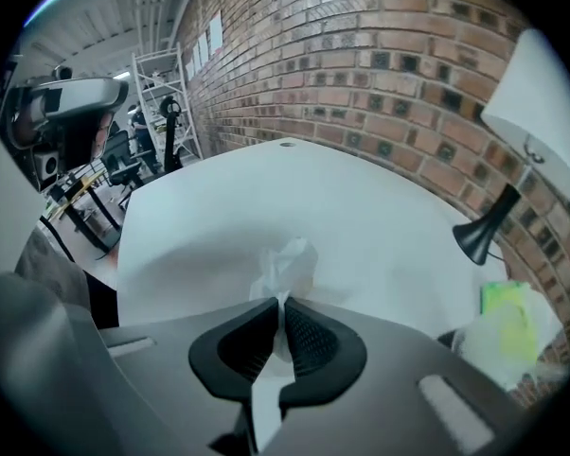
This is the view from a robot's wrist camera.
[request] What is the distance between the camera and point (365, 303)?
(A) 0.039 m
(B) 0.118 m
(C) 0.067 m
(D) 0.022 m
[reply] B
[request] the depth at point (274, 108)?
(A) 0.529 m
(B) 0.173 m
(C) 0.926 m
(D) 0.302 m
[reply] A
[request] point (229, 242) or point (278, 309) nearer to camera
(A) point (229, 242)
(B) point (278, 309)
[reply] B
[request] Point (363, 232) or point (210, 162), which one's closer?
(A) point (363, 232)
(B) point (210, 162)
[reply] A
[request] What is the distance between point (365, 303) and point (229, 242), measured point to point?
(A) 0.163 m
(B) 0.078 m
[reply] A
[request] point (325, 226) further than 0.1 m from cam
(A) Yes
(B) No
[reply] A
